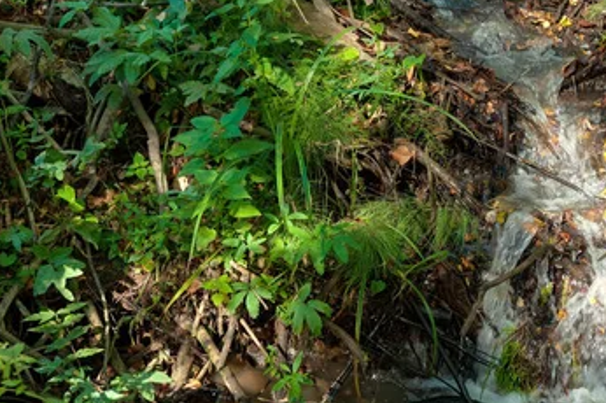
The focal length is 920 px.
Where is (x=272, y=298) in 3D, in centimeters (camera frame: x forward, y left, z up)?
(416, 14, -44)

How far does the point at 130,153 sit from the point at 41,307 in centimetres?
97

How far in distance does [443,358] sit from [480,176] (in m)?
1.03

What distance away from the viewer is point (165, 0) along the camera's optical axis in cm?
479

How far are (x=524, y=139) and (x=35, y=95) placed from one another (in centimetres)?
269

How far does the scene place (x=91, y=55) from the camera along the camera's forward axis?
470 centimetres

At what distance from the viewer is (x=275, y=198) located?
4382 mm

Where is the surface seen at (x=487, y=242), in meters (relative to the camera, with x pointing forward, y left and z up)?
(4.84, -0.97, -0.22)

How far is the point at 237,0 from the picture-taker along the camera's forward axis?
450cm

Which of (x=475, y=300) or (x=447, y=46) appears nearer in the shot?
(x=475, y=300)

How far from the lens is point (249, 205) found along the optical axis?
4.16 m

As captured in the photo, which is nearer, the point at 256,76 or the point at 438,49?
the point at 256,76

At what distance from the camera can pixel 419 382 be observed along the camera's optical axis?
15.0 feet

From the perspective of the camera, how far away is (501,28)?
6085mm

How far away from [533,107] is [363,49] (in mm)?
1163

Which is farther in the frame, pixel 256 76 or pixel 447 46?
pixel 447 46

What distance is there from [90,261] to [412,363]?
1.64 meters

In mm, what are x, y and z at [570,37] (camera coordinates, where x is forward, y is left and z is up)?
(5850, -1713, 1051)

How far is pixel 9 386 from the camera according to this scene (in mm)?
3345

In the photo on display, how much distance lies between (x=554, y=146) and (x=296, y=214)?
6.18 feet

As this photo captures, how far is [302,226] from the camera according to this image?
13.9 ft
